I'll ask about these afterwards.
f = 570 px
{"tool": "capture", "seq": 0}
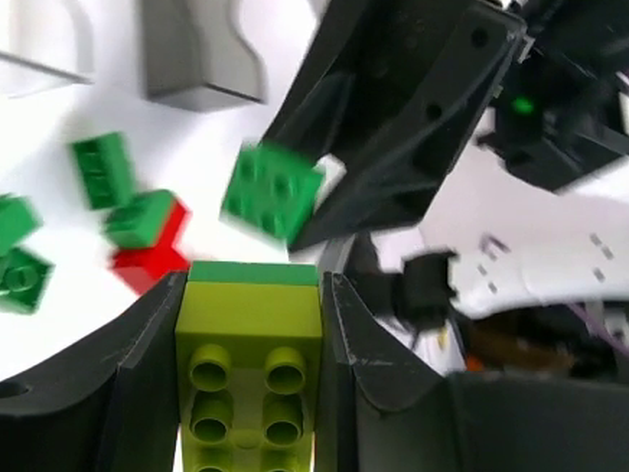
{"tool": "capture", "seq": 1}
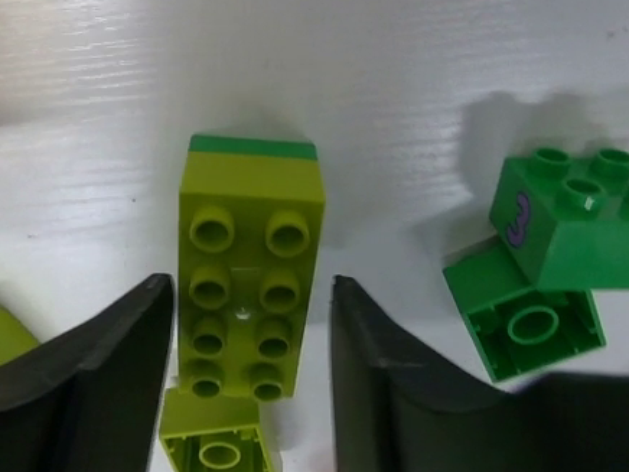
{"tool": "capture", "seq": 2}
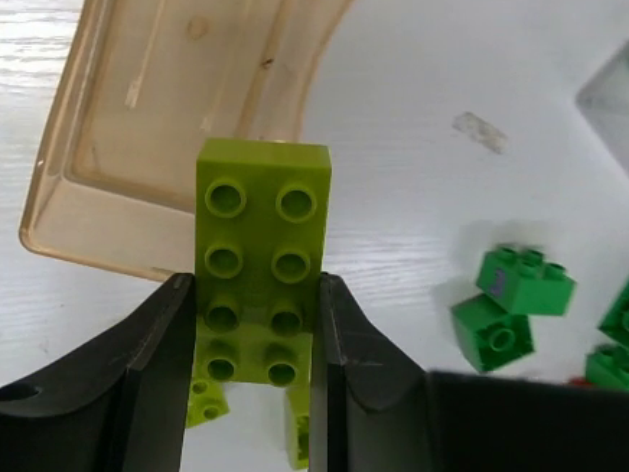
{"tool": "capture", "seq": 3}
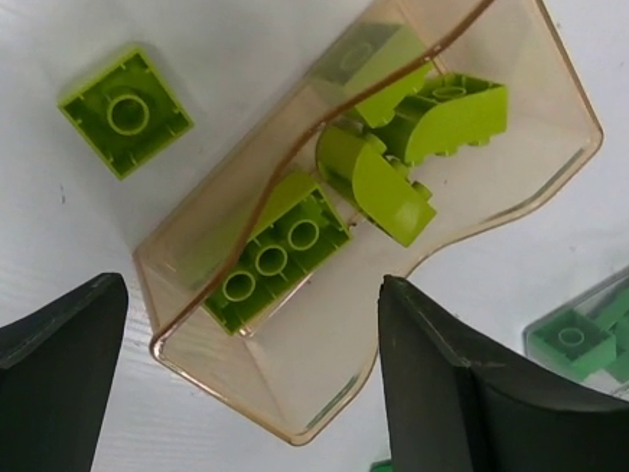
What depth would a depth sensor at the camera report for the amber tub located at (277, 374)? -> 239 mm.
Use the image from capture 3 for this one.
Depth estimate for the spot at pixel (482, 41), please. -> 218 mm.
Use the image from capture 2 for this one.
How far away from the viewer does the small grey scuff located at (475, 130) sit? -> 272 mm.
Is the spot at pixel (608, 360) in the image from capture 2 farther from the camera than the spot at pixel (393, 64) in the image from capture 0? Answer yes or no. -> Yes.
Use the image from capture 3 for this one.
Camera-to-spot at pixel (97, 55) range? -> 185 mm.
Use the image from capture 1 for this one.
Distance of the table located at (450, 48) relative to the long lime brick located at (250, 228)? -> 63 mm.
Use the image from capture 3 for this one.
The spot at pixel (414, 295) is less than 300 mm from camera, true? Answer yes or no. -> Yes.
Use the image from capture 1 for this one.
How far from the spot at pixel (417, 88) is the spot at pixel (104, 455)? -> 105 mm.
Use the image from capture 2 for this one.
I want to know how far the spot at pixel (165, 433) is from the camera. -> 103 mm.
